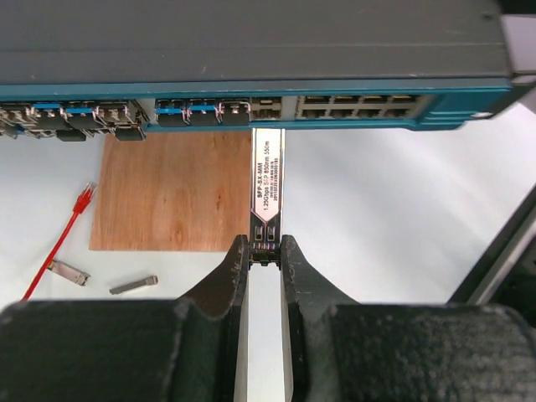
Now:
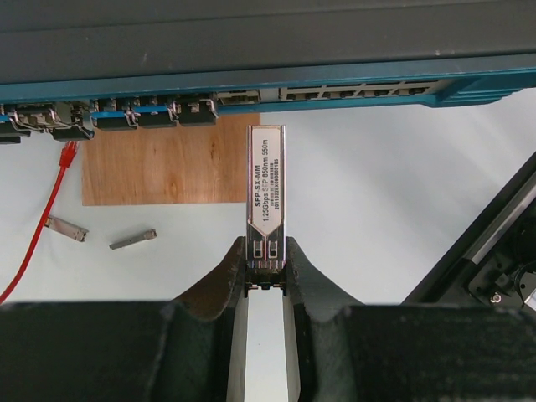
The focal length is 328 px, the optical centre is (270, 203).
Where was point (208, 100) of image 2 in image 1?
[246, 103]
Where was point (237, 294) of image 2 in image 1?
on the gripper
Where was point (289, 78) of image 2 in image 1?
[308, 85]
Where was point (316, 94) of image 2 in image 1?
[324, 111]
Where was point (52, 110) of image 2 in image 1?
[126, 107]
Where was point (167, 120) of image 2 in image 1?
[213, 118]
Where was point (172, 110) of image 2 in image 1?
[218, 110]
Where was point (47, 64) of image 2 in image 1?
[131, 71]
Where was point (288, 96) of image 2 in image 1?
[302, 113]
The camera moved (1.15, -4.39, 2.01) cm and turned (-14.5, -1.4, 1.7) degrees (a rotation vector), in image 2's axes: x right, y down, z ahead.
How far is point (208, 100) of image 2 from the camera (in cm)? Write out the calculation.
Match in image 1: (246, 103)
Lens distortion: small
Corrected for the turn = (246, 103) rotated by (14.5, 1.4, -1.7) degrees = (247, 3)
Shift in y = 3 − 100 = -97 px
Pixels from centre = 3 − 203 = -200 px
Depth = (focal length × move down − pixels from centre × move ahead) ÷ shift = (328 × (-4.39) − (-200) × 2.01) ÷ (-97) = (-1439.92 − (-402)) ÷ (-97) = -1037.92 ÷ (-97) = 10.7 cm
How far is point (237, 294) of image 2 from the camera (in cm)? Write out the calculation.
Match in image 1: it moves with the camera, so can't triangulate
Estimated depth ≈ 8.2 cm
